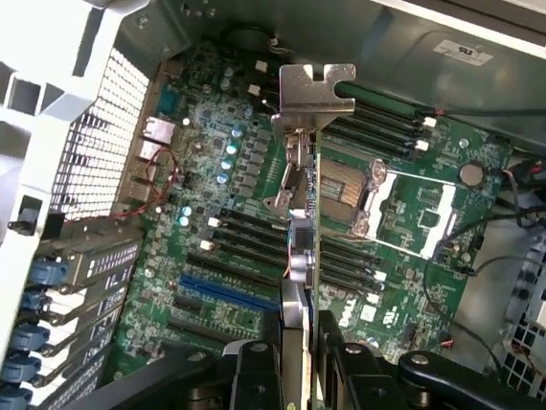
(1) Estimate, in the real 3D scene, the distance from pixel (116, 294) to pixel (332, 338).
Solution: about 24.3cm
(2) What's the range from the camera to pixel (375, 204)?
Solution: about 32.1cm
(3) Does the camera see pixel (284, 238) from a shorter distance than pixel (332, 338)?
Solution: nope
(4) How far into the scene is pixel (84, 337), counting from the camera?
Solution: about 27.0cm
